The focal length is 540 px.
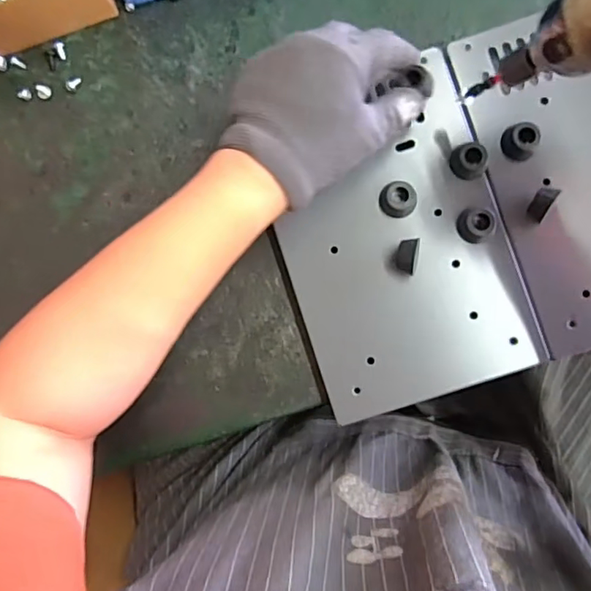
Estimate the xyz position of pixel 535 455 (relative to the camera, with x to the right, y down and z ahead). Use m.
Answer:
(0.213, 0.142, 0.477)

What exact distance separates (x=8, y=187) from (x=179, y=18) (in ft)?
0.591

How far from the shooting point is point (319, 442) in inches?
18.10

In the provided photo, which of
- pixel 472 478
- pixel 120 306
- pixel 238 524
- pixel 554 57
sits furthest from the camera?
pixel 472 478

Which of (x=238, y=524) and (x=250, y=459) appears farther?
(x=250, y=459)

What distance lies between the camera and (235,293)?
389mm

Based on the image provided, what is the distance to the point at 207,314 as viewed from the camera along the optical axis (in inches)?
15.27

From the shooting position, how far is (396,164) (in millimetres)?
371

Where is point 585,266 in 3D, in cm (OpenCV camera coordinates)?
(19.4, -1.9, 35.9)

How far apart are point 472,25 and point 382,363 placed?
0.253 m

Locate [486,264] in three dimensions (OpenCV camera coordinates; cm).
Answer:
(13.0, -2.1, 36.5)

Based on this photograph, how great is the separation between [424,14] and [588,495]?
17.10 inches

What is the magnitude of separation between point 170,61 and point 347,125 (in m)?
0.175

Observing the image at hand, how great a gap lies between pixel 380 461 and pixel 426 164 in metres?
0.225

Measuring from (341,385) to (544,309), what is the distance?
0.479ft

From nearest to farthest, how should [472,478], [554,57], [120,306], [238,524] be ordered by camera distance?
1. [554,57]
2. [120,306]
3. [238,524]
4. [472,478]

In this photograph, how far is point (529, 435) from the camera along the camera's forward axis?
1.594ft

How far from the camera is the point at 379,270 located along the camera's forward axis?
1.208 ft

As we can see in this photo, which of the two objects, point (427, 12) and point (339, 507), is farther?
point (427, 12)

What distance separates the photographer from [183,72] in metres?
0.399

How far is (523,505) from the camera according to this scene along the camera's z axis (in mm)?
395

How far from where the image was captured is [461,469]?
443 millimetres

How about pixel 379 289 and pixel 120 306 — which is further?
pixel 379 289
